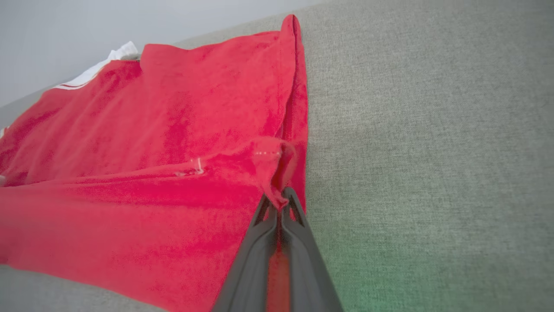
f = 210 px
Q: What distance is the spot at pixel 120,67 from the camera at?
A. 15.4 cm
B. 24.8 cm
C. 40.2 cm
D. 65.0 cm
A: B. 24.8 cm
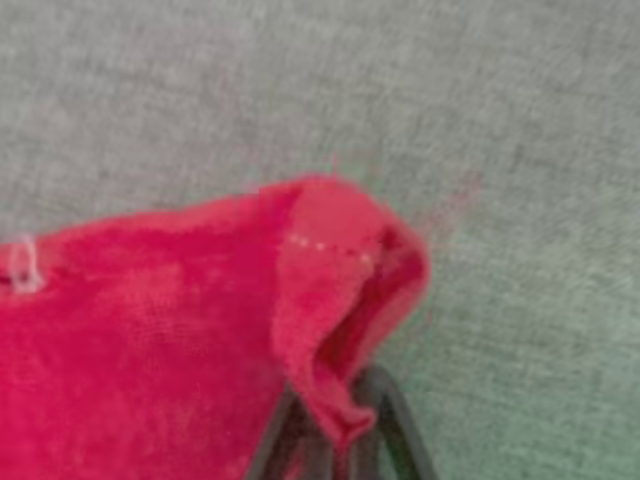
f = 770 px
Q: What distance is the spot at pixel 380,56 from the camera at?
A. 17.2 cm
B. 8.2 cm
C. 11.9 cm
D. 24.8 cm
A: C. 11.9 cm
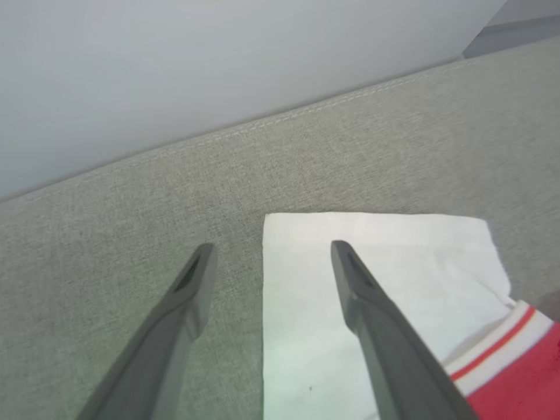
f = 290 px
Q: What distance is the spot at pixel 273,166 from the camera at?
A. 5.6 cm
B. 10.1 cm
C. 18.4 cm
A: C. 18.4 cm
